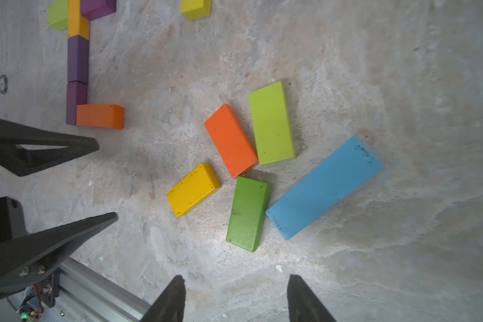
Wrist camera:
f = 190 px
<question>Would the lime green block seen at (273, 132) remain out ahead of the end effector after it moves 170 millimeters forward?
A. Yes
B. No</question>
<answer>B</answer>
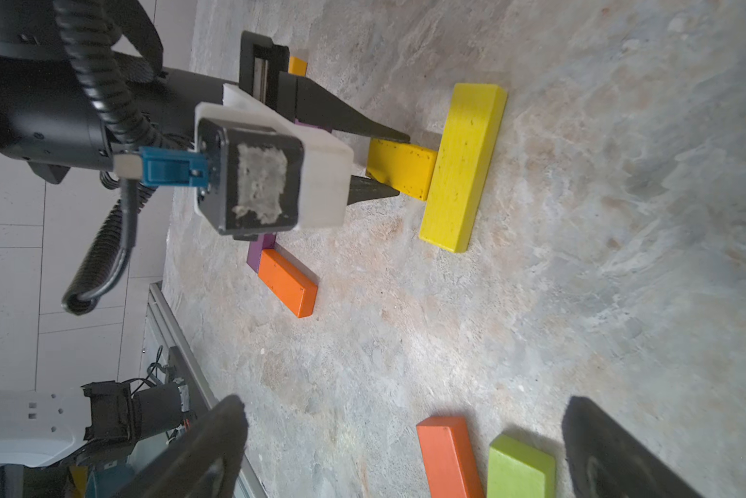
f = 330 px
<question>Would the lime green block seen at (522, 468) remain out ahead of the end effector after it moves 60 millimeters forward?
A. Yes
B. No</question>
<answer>B</answer>
